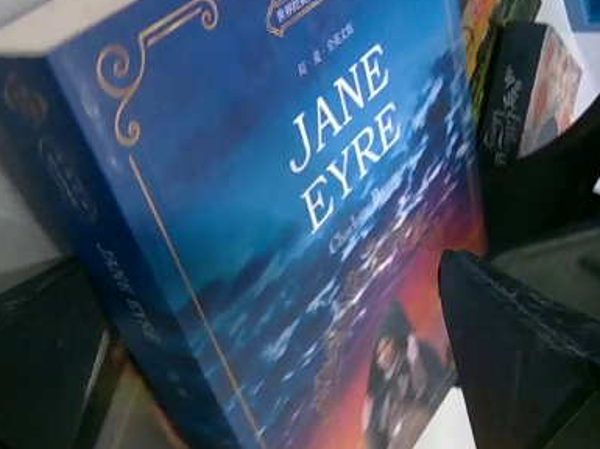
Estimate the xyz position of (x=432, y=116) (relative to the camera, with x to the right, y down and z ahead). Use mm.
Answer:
(43, -36, 199)

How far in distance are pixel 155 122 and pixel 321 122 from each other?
0.05m

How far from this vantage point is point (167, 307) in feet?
0.41

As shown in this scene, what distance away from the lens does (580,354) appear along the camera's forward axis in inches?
3.26

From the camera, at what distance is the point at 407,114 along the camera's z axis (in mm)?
186

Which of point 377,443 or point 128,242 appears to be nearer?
point 128,242

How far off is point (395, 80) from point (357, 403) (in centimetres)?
10.2

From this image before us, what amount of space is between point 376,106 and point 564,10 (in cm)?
35.4

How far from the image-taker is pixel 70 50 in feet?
0.32

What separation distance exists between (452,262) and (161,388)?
0.263 ft

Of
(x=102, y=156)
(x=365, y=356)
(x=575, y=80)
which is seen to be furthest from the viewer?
(x=575, y=80)

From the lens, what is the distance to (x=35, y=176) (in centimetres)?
12.4

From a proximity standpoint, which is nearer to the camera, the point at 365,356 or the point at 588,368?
the point at 588,368

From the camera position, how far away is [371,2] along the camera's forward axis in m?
0.16

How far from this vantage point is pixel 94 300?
14.2 centimetres

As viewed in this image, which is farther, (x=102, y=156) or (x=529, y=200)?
(x=529, y=200)

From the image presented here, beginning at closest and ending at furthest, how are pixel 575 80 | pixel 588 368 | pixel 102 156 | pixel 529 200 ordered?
pixel 588 368 → pixel 102 156 → pixel 529 200 → pixel 575 80

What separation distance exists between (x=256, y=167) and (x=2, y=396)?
0.222ft

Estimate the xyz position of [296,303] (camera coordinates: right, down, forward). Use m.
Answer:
(-0.001, 0.020, 0.160)

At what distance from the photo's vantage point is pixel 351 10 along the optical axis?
153 millimetres

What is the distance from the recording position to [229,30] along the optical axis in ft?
0.40

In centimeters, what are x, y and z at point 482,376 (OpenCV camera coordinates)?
(3.6, 3.0, 12.1)

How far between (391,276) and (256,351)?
0.06 m
